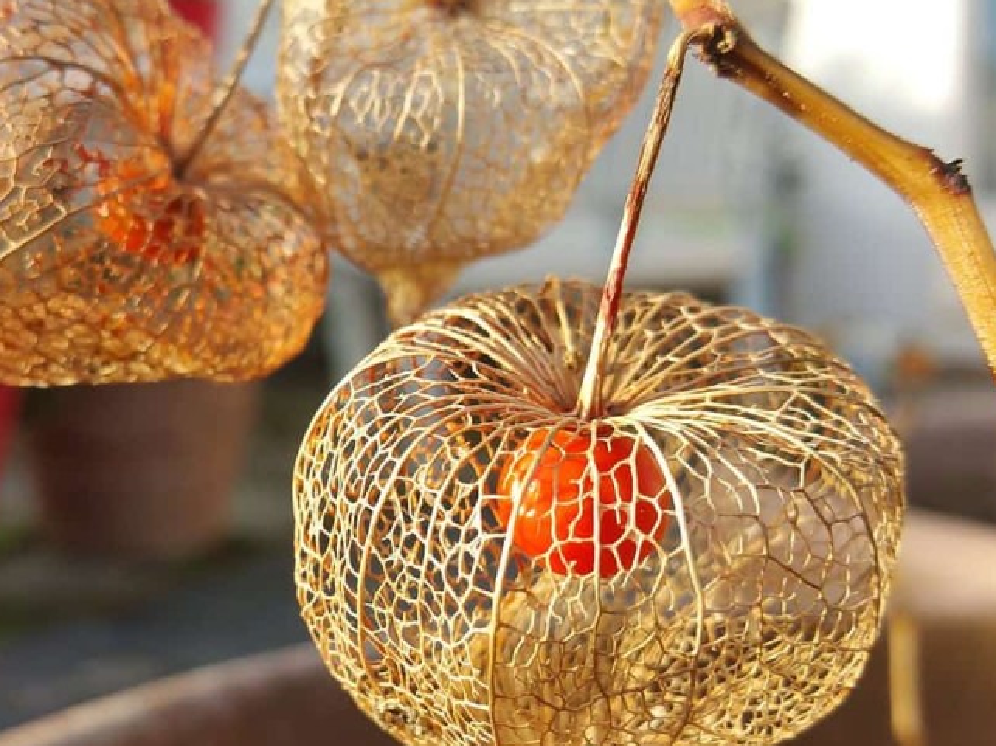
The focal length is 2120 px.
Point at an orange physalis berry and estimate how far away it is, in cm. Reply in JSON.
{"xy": [584, 501], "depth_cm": 15.6}
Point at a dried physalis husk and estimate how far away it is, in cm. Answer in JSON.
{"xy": [594, 545], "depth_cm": 15.5}
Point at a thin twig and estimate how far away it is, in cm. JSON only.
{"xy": [630, 224], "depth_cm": 14.9}
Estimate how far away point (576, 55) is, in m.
0.185
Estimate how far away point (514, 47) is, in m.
0.185
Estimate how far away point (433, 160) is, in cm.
18.4
